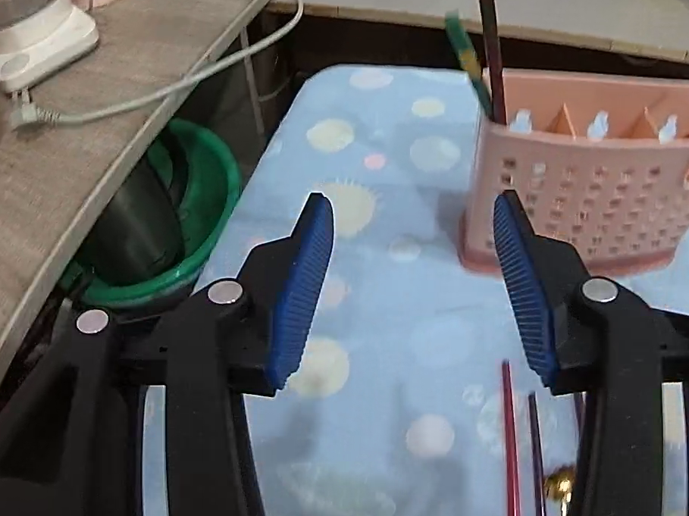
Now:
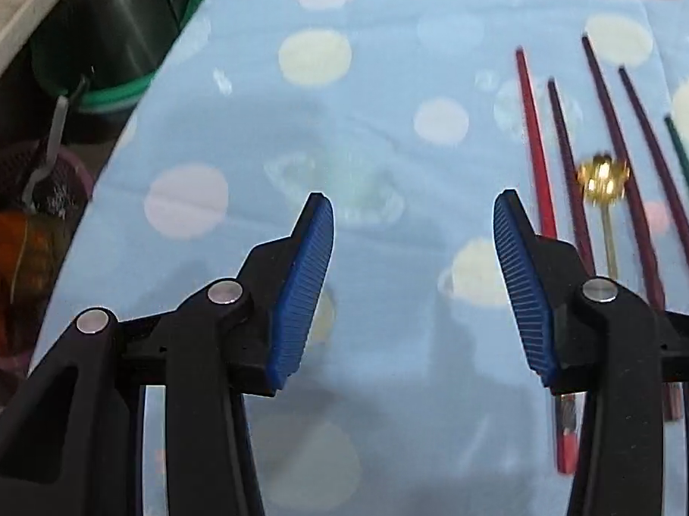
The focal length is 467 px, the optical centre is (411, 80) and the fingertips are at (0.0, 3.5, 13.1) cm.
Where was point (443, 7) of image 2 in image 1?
[436, 312]
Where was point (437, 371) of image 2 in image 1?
out of view
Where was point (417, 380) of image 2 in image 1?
out of view
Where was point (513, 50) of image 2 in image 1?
[499, 363]
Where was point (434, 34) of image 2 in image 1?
[427, 345]
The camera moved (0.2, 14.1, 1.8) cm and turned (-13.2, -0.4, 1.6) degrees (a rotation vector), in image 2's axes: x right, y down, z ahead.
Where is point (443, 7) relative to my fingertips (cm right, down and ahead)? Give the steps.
Match in image 1: (436, 312)
Lens distortion: too large to triangulate
Depth ≈ 31.7 cm
Right of the camera = (x − centre x) × depth / focal length = (443 − 411) × 31.7 / 467 = 2.2 cm
Down from the camera = (y − centre y) × depth / focal length = (7 − 80) × 31.7 / 467 = -5.0 cm
From the fingertips = (right, down, depth) − fingertips = (2.2, -5.0, 31.7) − (0.0, 3.5, 13.1) = (2.2, -8.5, 18.6) cm
Between the fingers? no
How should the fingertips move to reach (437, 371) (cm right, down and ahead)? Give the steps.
Match in image 1: out of view, so can't triangulate
Depth ≈ 16.7 cm
Right of the camera ≈ 1.1 cm
Down from the camera ≈ 12.1 cm
From the fingertips = (right, down, depth) − fingertips = (1.1, 12.1, 16.7) − (0.0, 3.5, 13.1) = (1.1, 8.6, 3.6) cm
Between the fingers? no
